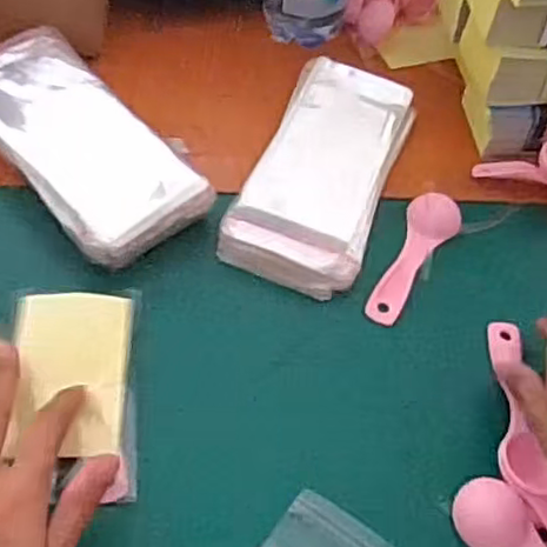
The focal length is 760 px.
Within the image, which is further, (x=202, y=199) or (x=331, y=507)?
(x=202, y=199)

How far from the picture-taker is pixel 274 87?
577 mm

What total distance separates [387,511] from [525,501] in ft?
0.231

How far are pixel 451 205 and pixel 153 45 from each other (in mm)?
266

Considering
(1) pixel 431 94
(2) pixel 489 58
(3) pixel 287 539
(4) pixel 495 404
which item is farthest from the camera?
(1) pixel 431 94

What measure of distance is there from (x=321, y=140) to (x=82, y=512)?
0.958 ft

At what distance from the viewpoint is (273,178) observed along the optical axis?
0.499 meters

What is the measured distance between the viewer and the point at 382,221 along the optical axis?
0.509m

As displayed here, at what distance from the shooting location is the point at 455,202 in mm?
518

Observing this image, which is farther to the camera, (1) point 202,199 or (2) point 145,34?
(2) point 145,34

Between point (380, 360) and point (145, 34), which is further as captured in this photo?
point (145, 34)

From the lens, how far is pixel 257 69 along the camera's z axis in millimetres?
588

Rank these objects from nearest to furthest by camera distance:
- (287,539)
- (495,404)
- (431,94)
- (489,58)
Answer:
1. (287,539)
2. (495,404)
3. (489,58)
4. (431,94)

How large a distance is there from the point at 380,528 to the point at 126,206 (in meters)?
0.225

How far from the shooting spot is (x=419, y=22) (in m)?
0.626

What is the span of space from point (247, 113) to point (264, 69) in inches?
2.07

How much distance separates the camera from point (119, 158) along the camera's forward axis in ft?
1.525

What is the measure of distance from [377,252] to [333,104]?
0.396ft

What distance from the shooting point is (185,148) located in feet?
1.737

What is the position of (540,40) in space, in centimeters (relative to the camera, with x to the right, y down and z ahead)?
(18.4, -16.1, 51.4)

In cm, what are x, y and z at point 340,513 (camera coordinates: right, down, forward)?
(3.4, 12.1, 39.5)

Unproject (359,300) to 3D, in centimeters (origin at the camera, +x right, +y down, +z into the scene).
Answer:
(5.3, 1.6, 47.3)

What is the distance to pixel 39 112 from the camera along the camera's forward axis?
48.0cm
